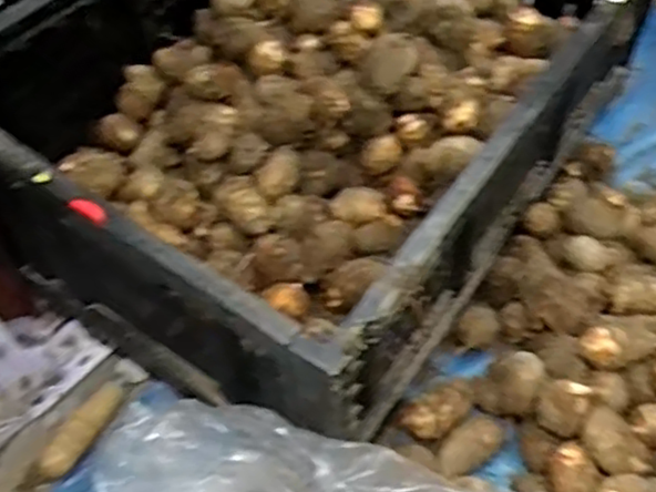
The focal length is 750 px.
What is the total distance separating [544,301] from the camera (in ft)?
2.019

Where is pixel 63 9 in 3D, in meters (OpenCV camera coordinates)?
(-0.219, -0.199, 0.659)

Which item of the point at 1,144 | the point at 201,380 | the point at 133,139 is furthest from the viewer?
the point at 133,139

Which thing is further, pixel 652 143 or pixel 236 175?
pixel 652 143

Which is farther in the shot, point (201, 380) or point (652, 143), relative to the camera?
point (652, 143)

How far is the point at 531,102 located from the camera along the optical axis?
1.809 feet

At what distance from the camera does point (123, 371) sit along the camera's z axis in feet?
2.346

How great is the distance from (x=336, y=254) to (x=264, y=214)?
6.9 cm

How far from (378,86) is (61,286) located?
346 millimetres

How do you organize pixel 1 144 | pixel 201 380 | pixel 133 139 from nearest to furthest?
pixel 1 144 → pixel 201 380 → pixel 133 139

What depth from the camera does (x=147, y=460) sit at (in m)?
0.574

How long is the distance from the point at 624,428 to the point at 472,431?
0.118 m

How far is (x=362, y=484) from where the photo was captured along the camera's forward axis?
1.646 ft

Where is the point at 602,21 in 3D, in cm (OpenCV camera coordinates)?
(23.1, -18.9, 60.8)

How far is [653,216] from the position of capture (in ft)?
2.348

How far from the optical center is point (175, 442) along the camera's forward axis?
56.2 cm

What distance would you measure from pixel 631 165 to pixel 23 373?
2.108 ft

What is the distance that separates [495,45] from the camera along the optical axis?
80.5cm

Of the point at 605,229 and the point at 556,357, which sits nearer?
the point at 556,357

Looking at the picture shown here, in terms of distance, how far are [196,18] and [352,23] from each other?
15.7cm

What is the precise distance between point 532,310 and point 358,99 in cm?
24.1

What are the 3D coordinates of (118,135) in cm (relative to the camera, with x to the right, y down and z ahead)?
(-19.6, -10.4, 73.7)

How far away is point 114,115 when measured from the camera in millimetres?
750
